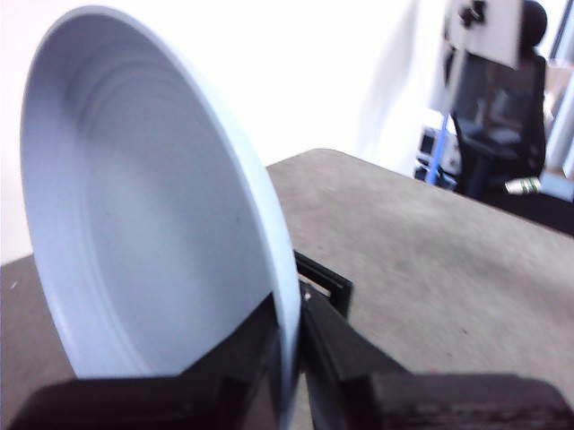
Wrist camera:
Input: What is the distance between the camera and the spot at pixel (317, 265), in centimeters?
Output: 50.9 centimeters.
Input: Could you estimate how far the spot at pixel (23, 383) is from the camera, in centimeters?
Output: 43.3 centimeters.
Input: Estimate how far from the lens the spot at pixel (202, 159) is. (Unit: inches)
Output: 5.7 inches.
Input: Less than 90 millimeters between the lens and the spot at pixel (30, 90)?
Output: Nope.
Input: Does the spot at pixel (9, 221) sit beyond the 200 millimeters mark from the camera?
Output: Yep.
